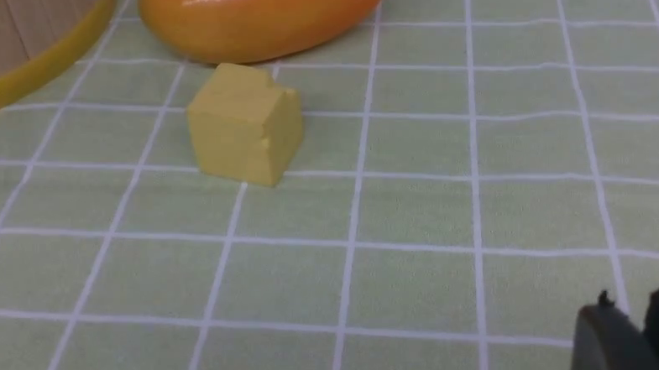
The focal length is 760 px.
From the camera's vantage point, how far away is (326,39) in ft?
1.256

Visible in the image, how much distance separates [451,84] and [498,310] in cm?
13.2

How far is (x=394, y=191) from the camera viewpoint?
31.4 cm

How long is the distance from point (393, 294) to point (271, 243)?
5.3cm

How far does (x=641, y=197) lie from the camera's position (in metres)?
0.302

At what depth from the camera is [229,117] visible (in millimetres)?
301

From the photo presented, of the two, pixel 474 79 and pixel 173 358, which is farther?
pixel 474 79

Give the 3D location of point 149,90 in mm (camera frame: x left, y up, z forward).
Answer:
(89, 47, 376)

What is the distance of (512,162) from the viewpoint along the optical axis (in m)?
0.322

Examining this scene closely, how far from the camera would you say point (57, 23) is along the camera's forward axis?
1.252ft

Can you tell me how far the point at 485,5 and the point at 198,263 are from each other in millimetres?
220

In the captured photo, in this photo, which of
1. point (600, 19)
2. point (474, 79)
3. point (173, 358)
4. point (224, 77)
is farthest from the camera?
point (600, 19)

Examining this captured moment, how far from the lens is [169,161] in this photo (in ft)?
1.106

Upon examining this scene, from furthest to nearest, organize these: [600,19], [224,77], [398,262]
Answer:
[600,19] > [224,77] > [398,262]

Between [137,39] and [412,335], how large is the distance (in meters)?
0.236

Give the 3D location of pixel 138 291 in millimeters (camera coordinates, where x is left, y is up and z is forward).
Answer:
(71, -40, 285)

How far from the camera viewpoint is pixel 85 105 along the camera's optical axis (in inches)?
14.56

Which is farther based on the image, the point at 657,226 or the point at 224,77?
the point at 224,77

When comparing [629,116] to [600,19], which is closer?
[629,116]

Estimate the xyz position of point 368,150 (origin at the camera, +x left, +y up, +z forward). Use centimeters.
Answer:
(-1.7, 1.5, 33.3)

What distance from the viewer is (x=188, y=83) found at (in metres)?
0.378

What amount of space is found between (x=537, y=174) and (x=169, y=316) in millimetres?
158

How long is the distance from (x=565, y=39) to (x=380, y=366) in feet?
0.689
